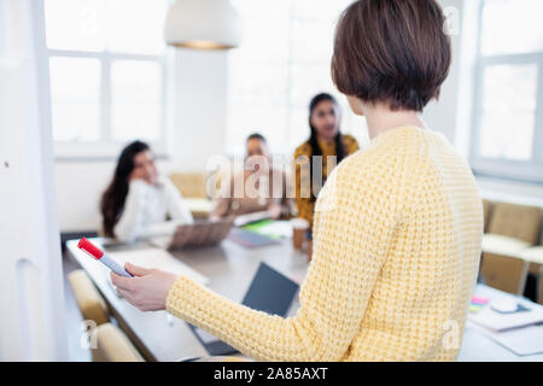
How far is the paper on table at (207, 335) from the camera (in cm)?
144.7
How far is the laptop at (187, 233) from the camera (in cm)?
239.6
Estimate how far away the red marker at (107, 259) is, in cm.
77.4
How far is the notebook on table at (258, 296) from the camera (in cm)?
145.6
